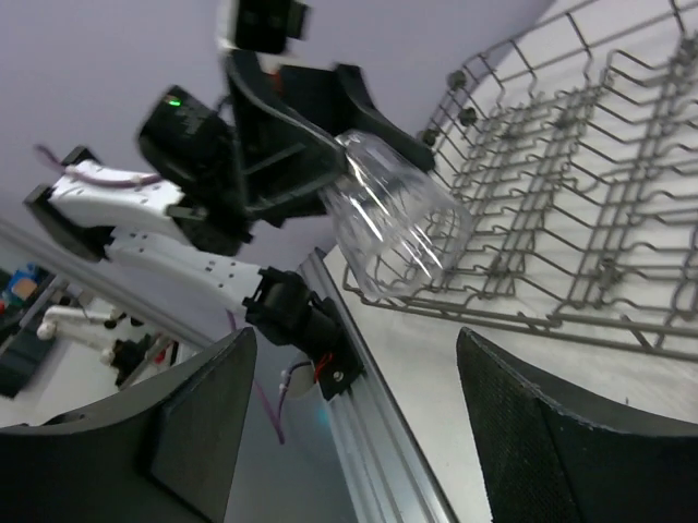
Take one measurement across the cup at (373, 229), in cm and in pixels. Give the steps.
True span ≈ 5.6 cm
Endpoints: (348, 261), (420, 171)
Span in the image = sqrt((420 - 348)^2 + (261 - 171)^2) = 115 px
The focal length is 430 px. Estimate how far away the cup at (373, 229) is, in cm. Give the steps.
Distance from the camera = focal length * true span / span in the image = 430 * 5.6 / 115 = 20.9 cm
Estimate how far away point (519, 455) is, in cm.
9.2
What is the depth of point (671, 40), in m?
0.491
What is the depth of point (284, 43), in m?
0.288
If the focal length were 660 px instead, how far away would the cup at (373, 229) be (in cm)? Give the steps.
Distance from the camera = focal length * true span / span in the image = 660 * 5.6 / 115 = 32.1 cm
